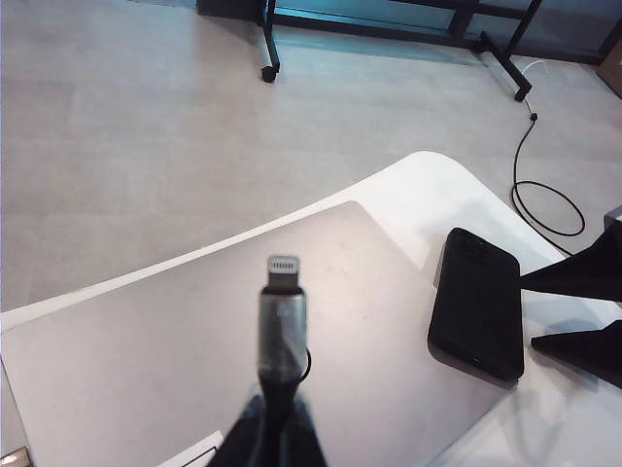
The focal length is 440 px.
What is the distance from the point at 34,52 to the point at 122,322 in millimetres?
1766

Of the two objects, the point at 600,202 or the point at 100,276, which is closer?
the point at 100,276

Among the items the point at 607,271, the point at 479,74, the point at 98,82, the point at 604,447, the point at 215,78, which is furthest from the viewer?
the point at 479,74

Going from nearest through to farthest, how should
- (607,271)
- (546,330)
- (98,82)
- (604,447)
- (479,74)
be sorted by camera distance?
(607,271), (604,447), (546,330), (98,82), (479,74)

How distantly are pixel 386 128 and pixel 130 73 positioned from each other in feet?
3.33

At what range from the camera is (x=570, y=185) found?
183.5 centimetres

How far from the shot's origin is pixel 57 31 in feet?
5.76

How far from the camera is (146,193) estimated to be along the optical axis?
1319mm

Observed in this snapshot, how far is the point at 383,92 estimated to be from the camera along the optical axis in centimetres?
200.0

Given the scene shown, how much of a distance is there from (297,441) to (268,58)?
2.07 meters

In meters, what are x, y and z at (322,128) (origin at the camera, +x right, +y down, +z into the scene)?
(0.011, -0.414, 1.724)

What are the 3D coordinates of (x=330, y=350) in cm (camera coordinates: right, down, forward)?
(0.9, 9.0, 34.4)

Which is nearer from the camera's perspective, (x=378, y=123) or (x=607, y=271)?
(x=607, y=271)

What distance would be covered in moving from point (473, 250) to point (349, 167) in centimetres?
117.8

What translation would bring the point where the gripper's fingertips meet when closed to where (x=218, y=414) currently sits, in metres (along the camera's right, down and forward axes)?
(-0.058, 0.082, 0.201)

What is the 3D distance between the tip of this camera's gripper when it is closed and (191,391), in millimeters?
231

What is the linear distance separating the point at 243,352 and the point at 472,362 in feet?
0.61

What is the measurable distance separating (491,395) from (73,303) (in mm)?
328

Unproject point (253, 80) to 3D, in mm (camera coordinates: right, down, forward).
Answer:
(-274, -641, 1834)

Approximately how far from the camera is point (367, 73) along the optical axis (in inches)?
82.02

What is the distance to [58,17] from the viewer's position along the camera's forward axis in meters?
1.82

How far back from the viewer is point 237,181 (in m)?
1.44

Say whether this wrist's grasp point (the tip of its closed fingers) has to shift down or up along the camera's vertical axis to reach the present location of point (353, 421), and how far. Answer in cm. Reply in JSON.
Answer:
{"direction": "down", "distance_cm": 9.4}

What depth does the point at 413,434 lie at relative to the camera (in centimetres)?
31.8

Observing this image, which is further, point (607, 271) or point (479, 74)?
point (479, 74)

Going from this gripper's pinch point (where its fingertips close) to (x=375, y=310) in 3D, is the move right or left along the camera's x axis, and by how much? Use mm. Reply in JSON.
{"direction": "right", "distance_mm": 58}

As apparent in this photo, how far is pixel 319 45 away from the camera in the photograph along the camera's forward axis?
2160mm
